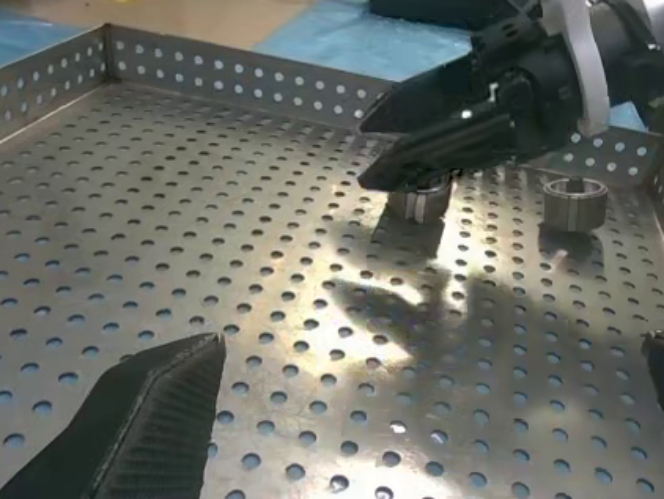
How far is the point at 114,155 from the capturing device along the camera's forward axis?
0.36 meters

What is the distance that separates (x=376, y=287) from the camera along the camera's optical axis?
284 mm

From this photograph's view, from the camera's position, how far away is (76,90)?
426mm

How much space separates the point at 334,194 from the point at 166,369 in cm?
27.7

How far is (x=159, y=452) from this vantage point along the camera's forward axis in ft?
0.25

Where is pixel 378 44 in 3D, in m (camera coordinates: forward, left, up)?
(0.614, -0.045, 0.199)

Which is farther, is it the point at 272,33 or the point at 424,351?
the point at 272,33

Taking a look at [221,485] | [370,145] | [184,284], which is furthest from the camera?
[370,145]

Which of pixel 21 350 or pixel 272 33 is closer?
pixel 21 350

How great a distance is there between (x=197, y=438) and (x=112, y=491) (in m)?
0.03

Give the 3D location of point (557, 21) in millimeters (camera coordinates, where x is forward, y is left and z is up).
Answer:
(273, -99, 101)

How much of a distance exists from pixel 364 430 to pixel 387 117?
204 mm

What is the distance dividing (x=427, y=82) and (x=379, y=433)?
20.7 cm

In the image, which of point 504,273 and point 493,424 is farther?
point 504,273

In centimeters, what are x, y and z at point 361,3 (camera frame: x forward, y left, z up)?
(76.4, -3.5, 29.6)

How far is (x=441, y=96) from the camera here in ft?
1.11

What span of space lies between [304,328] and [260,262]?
5.1 centimetres

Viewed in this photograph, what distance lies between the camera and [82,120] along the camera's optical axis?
0.40 metres

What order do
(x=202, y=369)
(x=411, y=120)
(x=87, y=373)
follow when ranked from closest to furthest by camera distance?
(x=202, y=369) → (x=87, y=373) → (x=411, y=120)

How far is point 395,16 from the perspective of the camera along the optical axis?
28.86 inches

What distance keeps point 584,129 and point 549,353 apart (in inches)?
4.16

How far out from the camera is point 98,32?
1.460 feet

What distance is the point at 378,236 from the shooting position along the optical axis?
32.1 cm
